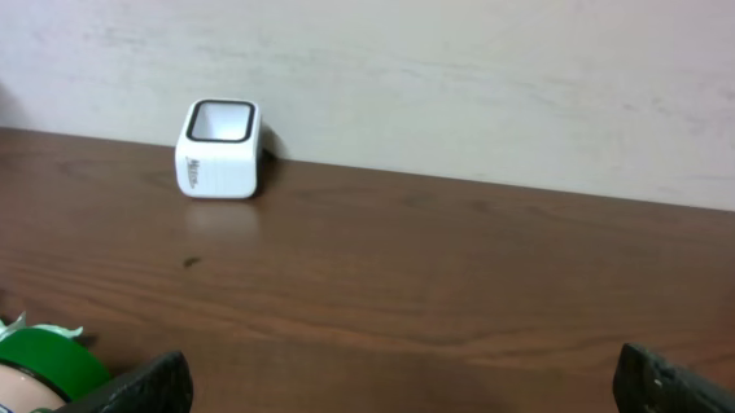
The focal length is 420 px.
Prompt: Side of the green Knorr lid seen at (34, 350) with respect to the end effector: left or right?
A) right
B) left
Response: B)

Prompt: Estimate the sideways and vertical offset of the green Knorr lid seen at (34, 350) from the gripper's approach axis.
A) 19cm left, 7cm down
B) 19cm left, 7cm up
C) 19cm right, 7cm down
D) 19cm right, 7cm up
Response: A)

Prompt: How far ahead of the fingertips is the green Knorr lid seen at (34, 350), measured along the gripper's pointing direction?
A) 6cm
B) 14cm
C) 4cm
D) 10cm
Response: D)

